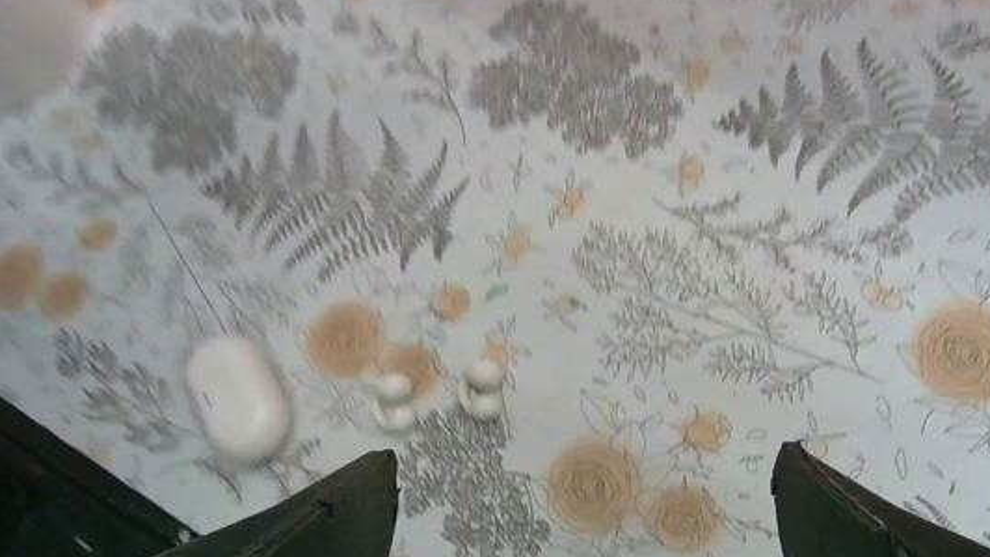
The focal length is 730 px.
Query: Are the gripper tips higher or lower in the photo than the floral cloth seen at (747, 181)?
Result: Lower.
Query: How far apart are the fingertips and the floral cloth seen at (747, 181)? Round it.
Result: Roughly 0.25 metres.
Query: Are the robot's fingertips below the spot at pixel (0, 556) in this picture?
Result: No.
